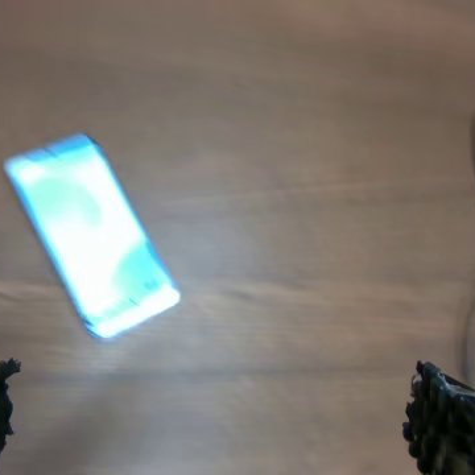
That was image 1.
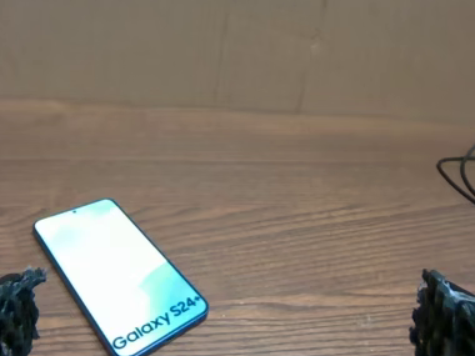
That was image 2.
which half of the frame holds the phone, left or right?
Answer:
Left
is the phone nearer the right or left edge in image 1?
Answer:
Left
